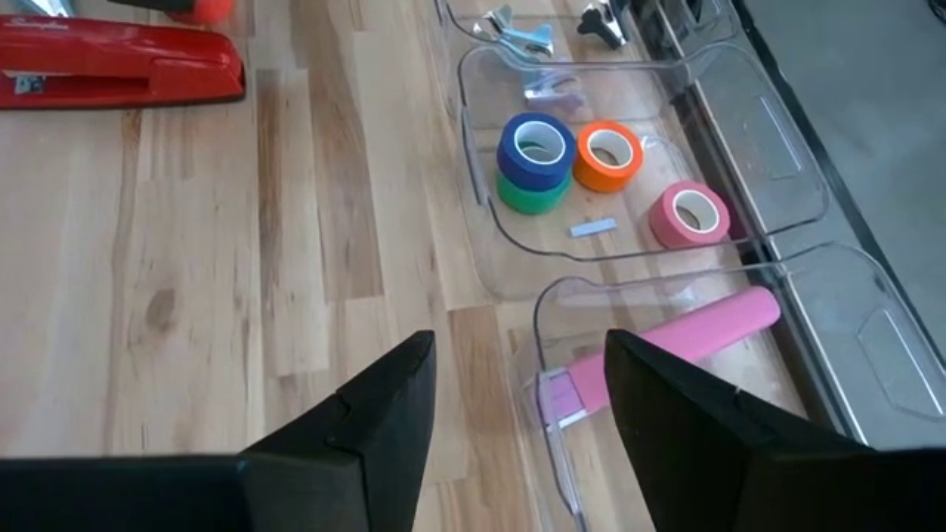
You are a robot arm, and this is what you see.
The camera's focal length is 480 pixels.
**What forward distance along the tool axis separates the fingertips from the blue roll?**
It's 0.315 m.

**Right or left: which way to slide the gripper toward the blue roll?**
Right for the blue roll.

**Would a move to the left bring the gripper in line with the red stapler near [80, 64]?**
Yes.

**how far is the red stapler near [80, 64] in front of gripper along the direction its pointing**
It's 0.289 m.

